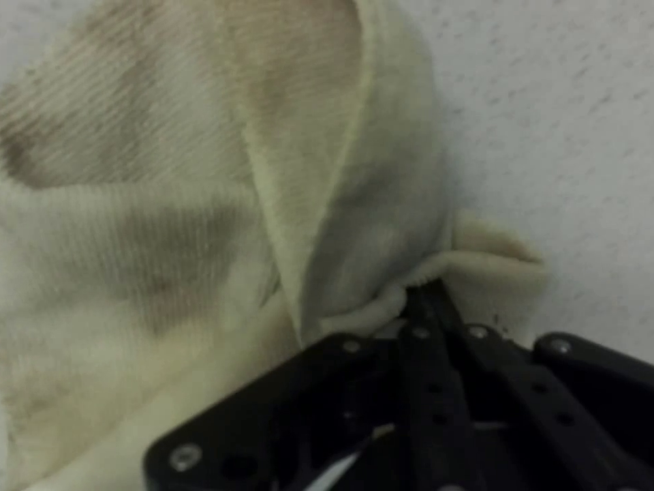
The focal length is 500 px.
Query: How far does the camera sit from the cloth near (207, 231)?
Result: The cloth near (207, 231) sits about 148 mm away.
Query: Looking at this photo, what's the depth of the spot at pixel (555, 405)?
Result: Depth: 93 mm.
Query: What's the range from the camera to the spot at pixel (280, 387)?
Result: It's 104 mm away.
Query: Is the spot at pixel (481, 241) more than 80 mm from where the picture was taken? (Y/N)
Result: Y
Query: Tell me the distance from the viewpoint to the spot at pixel (101, 189).
Result: Maybe 136 mm.
Query: Would you say the spot at pixel (573, 86) lies more than 71 mm from where the camera is? (Y/N)
Result: Y
